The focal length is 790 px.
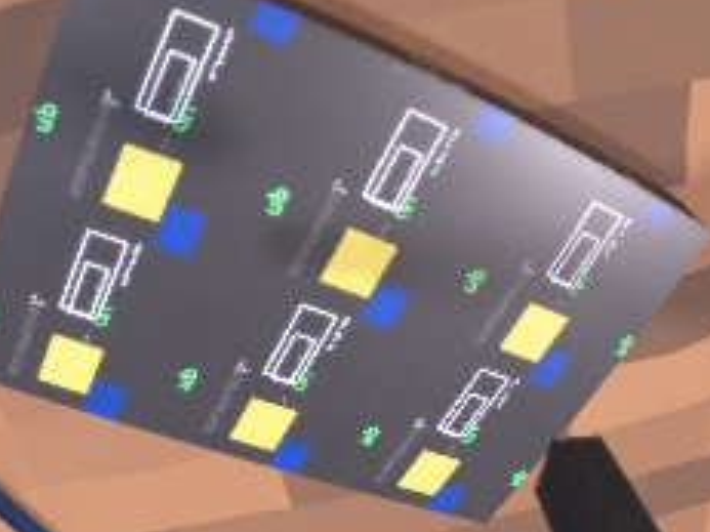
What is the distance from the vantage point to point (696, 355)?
11.73 inches

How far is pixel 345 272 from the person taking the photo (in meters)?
0.222

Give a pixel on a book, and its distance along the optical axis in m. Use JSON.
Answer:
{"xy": [308, 244], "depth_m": 0.215}

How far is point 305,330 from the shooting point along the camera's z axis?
23.0 centimetres

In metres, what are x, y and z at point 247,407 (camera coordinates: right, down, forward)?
(-0.033, 0.044, 0.241)

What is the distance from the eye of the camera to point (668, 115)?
0.243m

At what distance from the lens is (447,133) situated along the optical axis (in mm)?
206

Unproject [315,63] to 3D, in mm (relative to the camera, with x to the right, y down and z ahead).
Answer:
(-9, -50, 190)

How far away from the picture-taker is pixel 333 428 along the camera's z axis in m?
0.251

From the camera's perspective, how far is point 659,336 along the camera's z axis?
0.289 meters

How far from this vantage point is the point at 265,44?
0.186 m
